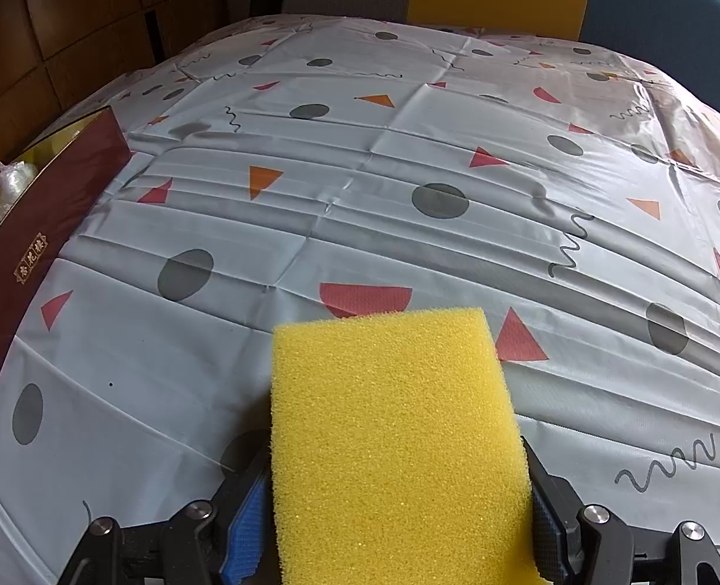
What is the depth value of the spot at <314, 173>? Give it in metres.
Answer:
roughly 0.202 m
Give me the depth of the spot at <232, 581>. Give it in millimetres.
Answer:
roughly 55 mm
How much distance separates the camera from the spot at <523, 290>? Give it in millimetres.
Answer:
roughly 148 mm
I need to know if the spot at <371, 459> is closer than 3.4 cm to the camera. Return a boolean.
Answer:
false
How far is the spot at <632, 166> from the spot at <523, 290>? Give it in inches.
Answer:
roughly 7.7 in
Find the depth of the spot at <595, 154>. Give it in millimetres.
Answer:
roughly 228 mm
